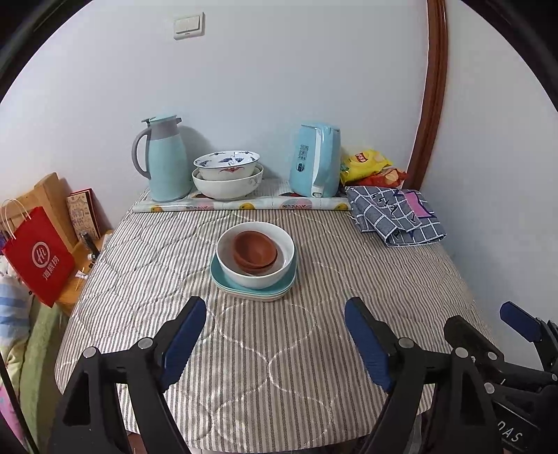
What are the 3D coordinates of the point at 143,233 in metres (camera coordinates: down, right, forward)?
(-0.024, -0.326, 0.458)

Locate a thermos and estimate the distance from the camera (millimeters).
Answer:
(163, 161), 482 millimeters

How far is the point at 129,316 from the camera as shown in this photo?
0.296 metres

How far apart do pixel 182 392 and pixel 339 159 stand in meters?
0.623

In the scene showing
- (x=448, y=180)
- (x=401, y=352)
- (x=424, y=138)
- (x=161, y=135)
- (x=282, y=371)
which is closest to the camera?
(x=401, y=352)

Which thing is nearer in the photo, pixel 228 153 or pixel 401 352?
pixel 401 352

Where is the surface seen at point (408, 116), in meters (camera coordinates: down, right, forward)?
(-0.455, 0.477, 0.561)

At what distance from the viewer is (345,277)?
15.46 inches

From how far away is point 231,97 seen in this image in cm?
51.5

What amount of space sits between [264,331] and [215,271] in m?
0.124

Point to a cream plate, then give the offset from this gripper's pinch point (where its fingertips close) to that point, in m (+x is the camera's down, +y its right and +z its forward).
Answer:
(258,297), offset (0.050, -0.026, 0.193)

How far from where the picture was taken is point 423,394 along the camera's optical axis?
0.211 metres

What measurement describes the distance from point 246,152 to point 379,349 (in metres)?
0.630

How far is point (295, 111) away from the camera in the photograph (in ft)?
1.836

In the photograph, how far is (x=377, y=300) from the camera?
13.91 inches

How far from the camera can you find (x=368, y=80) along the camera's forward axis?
489 mm

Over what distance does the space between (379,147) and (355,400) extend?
74.8cm

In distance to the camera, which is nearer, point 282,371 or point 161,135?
point 282,371

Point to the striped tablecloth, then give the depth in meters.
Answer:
[279,366], 0.264 meters

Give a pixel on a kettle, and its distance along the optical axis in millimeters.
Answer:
(315,161), 510 millimeters

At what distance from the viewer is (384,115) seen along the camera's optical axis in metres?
0.567

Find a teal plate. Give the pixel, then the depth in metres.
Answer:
(223,279), 0.328 metres
